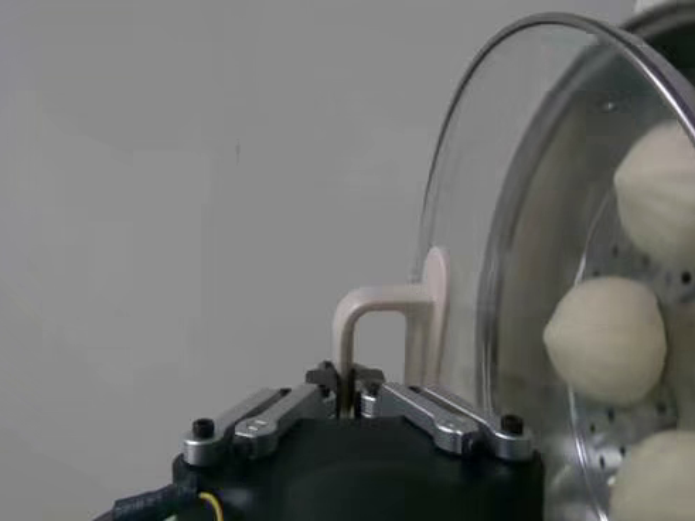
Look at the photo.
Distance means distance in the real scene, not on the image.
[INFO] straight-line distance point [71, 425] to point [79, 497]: 0.09 m
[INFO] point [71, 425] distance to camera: 0.56 m
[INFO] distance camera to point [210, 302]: 0.56 m
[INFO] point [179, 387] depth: 0.56 m
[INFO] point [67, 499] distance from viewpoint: 0.57 m
